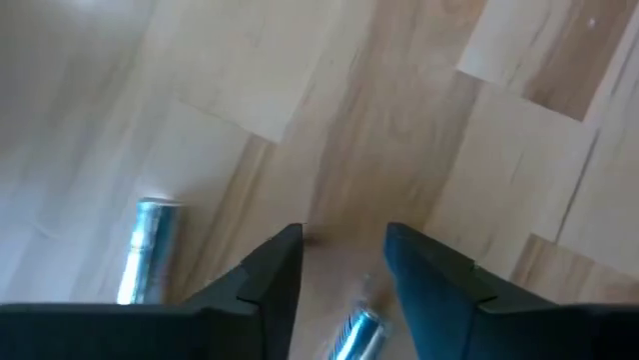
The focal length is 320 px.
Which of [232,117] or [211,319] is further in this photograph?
[232,117]

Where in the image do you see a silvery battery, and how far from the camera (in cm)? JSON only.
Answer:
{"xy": [353, 335], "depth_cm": 10.9}

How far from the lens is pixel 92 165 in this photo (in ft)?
0.387

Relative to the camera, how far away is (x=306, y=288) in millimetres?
112

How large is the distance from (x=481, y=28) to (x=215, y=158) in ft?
0.329

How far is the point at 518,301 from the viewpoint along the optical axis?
59 mm

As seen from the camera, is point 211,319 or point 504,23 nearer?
point 211,319

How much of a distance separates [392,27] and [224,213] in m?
0.086

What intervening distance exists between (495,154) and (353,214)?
0.051m

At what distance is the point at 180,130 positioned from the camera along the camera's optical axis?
11.5cm

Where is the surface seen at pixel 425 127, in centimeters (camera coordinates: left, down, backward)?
(-3.5, -1.8, -10.8)

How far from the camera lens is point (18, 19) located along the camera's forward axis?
0.120 meters

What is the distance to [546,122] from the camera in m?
0.105

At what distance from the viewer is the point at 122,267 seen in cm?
11.7

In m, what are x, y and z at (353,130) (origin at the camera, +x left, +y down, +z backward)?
(-0.011, -0.018, -0.110)

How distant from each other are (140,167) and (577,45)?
6.06 inches

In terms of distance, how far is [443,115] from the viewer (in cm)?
10.7
